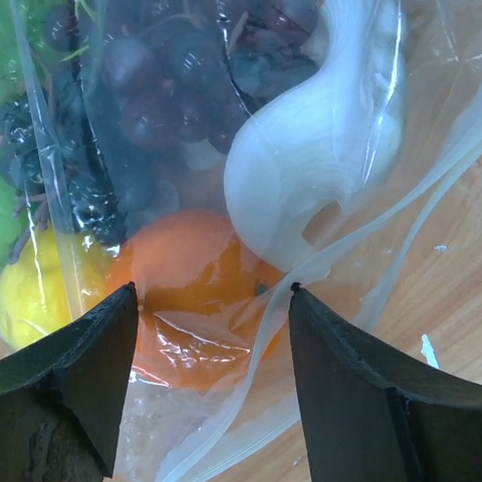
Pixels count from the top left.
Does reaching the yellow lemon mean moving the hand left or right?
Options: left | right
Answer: left
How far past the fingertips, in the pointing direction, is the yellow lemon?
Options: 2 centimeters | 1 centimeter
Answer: 1 centimeter
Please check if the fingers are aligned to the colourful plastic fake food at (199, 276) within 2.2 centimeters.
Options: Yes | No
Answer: Yes
